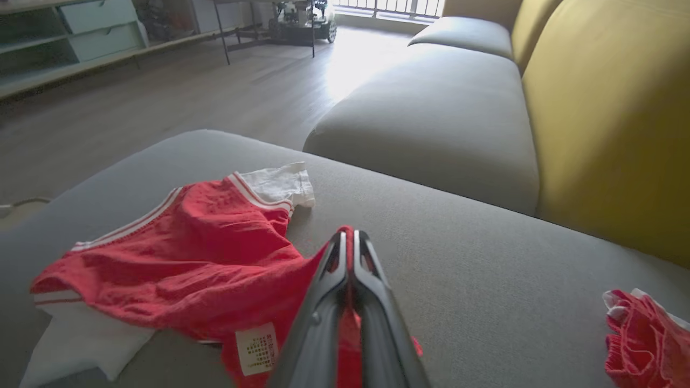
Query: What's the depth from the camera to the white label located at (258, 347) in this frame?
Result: 22.1 centimeters.
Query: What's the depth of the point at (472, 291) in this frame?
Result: 30.6 centimeters.
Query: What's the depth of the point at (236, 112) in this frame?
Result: 144.2 centimeters.
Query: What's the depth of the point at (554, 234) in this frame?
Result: 39.3 centimeters.
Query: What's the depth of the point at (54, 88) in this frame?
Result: 166.9 centimeters.
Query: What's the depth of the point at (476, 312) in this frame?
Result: 28.8 centimeters.
